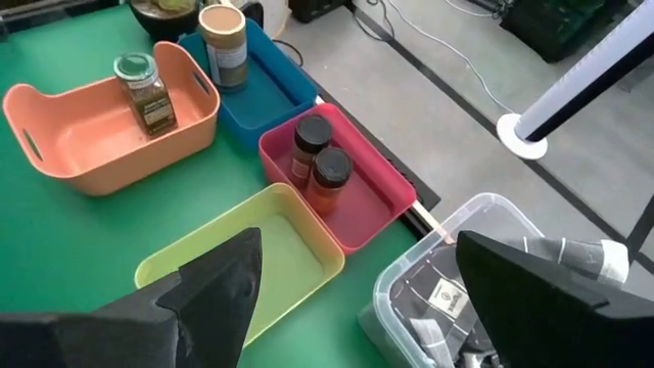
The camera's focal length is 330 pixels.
deeper of the jar near (332,169) and the pink tray near (87,146): the pink tray
line length the pink tray near (87,146) to the jar near (332,169): 33.1 cm
estimated width of the black cap near (312,129): 4.1 cm
